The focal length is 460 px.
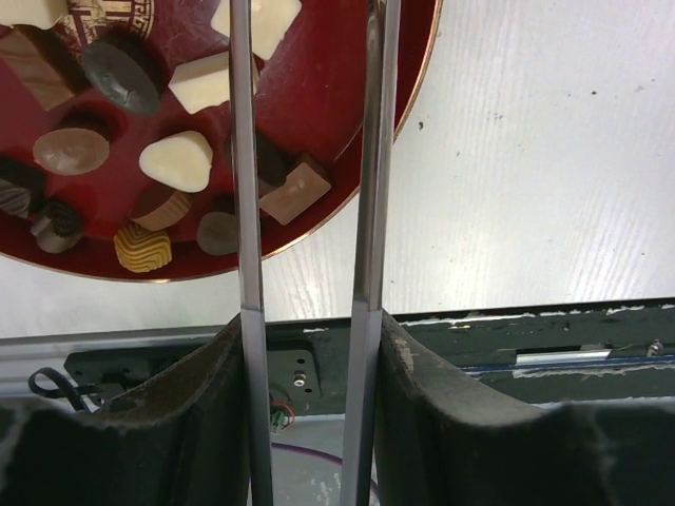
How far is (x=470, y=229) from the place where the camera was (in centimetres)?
27.6

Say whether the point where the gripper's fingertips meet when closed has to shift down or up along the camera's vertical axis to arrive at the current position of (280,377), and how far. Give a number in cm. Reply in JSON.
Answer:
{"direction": "down", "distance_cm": 8.2}

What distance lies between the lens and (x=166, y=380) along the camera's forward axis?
8.5cm

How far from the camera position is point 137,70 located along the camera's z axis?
0.619ft

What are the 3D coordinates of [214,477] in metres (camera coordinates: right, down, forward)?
(-0.020, 0.037, 0.073)

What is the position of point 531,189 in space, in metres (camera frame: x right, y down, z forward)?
(0.107, -0.035, 0.258)

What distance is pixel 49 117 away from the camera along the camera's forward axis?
22.2 centimetres

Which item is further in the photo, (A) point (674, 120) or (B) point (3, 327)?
(B) point (3, 327)

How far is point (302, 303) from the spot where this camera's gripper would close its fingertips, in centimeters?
17.0

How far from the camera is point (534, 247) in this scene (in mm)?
286

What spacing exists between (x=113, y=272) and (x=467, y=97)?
21.6 cm

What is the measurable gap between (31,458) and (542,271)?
30.9cm

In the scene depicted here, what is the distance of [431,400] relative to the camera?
73 mm

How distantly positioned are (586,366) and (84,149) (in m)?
0.375

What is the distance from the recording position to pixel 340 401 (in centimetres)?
38.7

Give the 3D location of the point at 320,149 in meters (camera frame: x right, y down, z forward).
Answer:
(-0.009, -0.053, 0.234)

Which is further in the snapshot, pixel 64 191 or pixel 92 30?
pixel 64 191

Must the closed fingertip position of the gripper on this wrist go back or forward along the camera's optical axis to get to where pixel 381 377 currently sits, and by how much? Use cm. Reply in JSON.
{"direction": "back", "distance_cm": 4.4}

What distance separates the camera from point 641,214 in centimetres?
27.0

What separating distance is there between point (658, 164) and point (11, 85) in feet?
1.089

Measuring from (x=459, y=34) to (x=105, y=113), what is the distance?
0.565ft

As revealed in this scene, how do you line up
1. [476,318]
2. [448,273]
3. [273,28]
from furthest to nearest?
[476,318] > [448,273] > [273,28]

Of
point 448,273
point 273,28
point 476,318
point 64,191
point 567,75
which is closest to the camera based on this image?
point 273,28

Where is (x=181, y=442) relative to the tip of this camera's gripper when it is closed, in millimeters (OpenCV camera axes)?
(-11, 5, -93)

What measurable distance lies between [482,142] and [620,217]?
10.3 cm

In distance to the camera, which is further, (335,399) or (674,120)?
(335,399)

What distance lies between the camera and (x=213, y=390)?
7.9 cm
